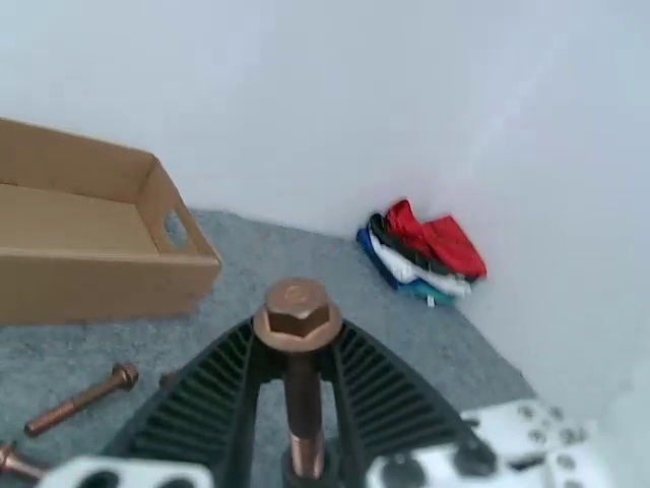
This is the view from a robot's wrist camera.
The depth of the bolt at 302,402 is 13.0 cm.
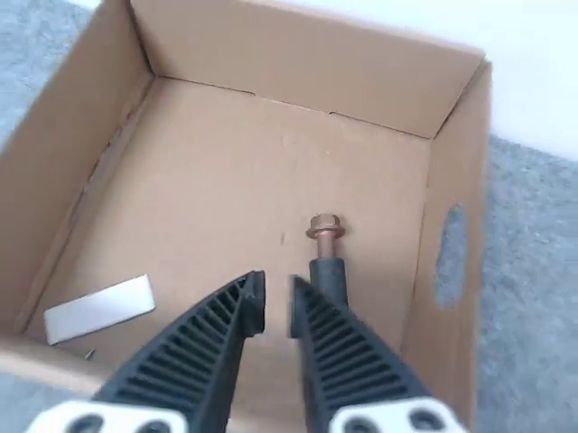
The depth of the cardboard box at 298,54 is 22.2 cm.
